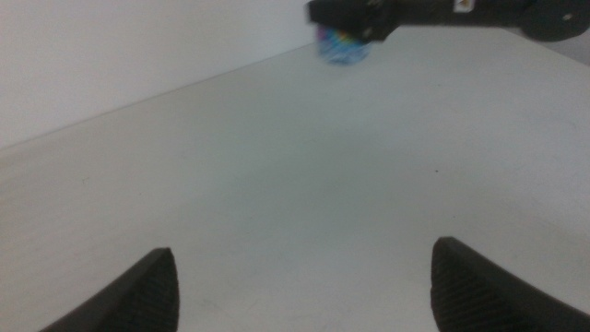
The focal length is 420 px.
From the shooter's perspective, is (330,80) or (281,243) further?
(330,80)

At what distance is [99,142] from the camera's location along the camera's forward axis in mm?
553

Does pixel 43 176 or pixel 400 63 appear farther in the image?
pixel 400 63

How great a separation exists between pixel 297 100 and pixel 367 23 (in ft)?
0.754

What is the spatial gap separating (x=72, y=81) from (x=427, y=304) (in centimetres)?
49.8

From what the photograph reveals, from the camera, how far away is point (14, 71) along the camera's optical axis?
1.633 feet

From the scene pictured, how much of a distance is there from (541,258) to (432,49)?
41.4 centimetres

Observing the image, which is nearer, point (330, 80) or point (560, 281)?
point (560, 281)

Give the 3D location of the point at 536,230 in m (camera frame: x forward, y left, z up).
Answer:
(0.421, -0.238, -0.062)

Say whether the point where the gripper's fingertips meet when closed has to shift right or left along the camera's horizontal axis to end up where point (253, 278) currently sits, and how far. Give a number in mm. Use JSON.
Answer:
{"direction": "left", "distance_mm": 48}

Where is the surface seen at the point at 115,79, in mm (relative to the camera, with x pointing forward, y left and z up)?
(570, 250, 120)

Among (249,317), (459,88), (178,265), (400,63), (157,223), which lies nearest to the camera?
(249,317)

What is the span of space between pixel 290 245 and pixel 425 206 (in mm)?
152

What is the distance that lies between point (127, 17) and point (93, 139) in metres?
0.166

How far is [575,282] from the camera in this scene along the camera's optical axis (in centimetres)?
37.6

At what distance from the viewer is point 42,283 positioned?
0.402 meters

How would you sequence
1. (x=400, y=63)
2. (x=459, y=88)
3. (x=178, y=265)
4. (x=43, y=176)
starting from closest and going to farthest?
(x=178, y=265) < (x=43, y=176) < (x=459, y=88) < (x=400, y=63)

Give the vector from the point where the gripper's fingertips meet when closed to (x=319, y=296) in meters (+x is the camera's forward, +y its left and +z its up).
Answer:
(0.259, -0.014, -0.088)

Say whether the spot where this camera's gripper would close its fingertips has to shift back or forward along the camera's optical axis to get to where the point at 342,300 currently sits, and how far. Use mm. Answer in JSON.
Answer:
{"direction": "forward", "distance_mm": 256}

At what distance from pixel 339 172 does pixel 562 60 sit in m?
0.436

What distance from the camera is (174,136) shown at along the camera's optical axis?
0.556 metres

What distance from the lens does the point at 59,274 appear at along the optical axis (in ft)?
1.341

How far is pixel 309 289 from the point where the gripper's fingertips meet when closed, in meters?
0.277

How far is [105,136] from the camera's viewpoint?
0.563 m

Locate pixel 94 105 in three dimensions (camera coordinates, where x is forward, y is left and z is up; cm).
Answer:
(57.6, 28.2, 8.6)

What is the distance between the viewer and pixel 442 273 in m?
0.110

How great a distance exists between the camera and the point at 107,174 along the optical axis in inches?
20.01
